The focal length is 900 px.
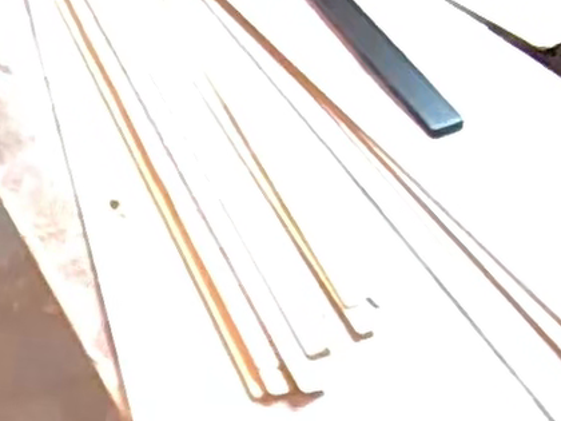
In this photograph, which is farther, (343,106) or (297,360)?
(343,106)

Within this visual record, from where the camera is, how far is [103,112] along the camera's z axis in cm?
105.5

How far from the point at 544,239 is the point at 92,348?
0.442 meters

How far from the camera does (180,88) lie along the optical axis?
1.089m

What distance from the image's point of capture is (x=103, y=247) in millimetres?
889

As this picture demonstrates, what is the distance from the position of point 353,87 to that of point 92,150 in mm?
311

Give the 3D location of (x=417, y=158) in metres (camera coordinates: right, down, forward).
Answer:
(0.147, -0.056, 0.972)

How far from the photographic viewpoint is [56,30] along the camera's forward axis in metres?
1.209

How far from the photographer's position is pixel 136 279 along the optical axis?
2.810ft

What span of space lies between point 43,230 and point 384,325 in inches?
14.23

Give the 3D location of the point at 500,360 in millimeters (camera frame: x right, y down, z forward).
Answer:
(184, 125, 759)

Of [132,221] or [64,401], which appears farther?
[64,401]

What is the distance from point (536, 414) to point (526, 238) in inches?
8.51

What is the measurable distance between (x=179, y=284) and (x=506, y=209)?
0.334 m

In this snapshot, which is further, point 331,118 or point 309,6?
point 309,6

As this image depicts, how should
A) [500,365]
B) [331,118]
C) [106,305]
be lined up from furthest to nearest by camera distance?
1. [331,118]
2. [106,305]
3. [500,365]

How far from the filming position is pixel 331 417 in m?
0.733

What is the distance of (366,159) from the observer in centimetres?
97.0

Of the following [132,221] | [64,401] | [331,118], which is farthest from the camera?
[64,401]

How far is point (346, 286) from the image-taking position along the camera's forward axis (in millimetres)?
829

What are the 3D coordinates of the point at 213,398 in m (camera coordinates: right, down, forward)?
(-0.056, 0.156, 0.749)

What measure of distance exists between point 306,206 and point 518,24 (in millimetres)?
496

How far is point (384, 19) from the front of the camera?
1158mm
